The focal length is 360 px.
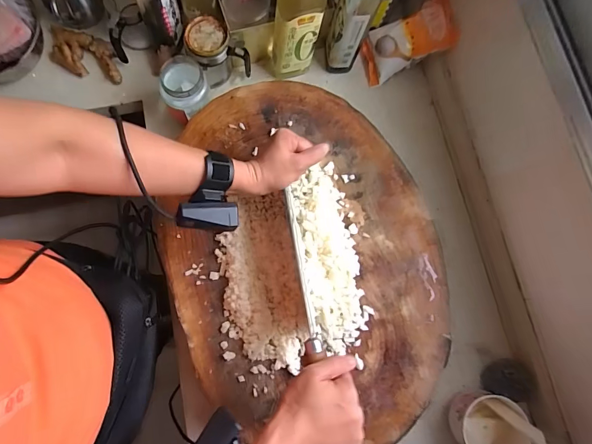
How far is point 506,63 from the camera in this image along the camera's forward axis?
656 mm

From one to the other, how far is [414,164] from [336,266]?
0.989 feet

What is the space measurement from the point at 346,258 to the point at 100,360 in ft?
1.118

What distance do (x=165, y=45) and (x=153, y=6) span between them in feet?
0.245

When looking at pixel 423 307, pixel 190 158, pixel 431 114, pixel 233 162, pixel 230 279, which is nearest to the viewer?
pixel 190 158

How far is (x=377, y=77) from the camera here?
0.691m

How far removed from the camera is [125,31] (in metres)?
0.595

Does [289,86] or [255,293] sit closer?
[255,293]

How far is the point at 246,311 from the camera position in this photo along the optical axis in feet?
1.579

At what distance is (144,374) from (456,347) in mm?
499

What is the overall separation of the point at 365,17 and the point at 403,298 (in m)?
0.424

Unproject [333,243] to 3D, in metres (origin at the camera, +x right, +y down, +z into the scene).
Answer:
(0.050, 0.030, 0.507)

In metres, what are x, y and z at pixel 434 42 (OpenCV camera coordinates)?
(0.238, -0.315, 0.647)

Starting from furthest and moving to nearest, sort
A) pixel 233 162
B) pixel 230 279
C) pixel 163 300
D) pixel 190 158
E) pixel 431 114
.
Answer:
pixel 163 300, pixel 431 114, pixel 230 279, pixel 233 162, pixel 190 158

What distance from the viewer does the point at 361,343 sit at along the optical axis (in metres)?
0.518

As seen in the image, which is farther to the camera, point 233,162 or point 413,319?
point 413,319

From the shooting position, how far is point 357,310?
51.3 cm

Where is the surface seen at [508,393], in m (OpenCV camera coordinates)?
(0.319, 0.262, 0.593)

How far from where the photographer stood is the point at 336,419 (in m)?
0.361

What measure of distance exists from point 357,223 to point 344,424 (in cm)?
27.1

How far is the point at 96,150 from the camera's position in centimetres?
31.0

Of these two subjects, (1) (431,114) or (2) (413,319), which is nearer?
(2) (413,319)

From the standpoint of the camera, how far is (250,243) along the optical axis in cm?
50.6
